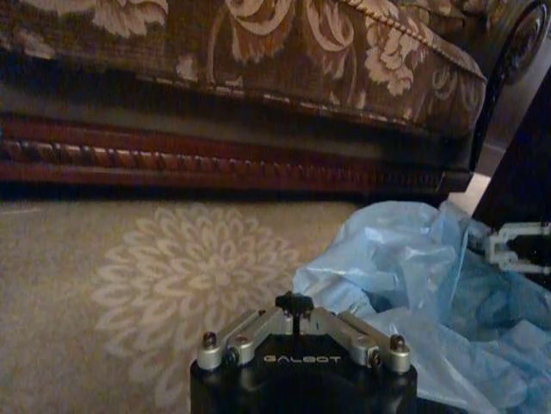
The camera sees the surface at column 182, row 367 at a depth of 42.8 centimetres.
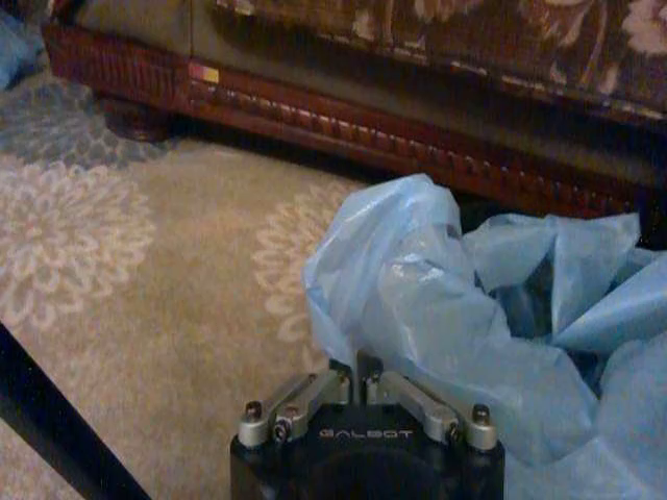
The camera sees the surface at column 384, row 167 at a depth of 71.5 centimetres.
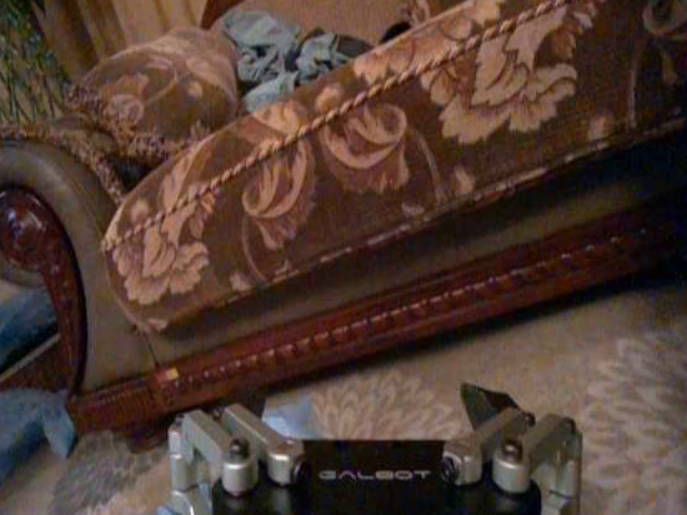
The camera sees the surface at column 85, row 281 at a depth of 84.7 centimetres.
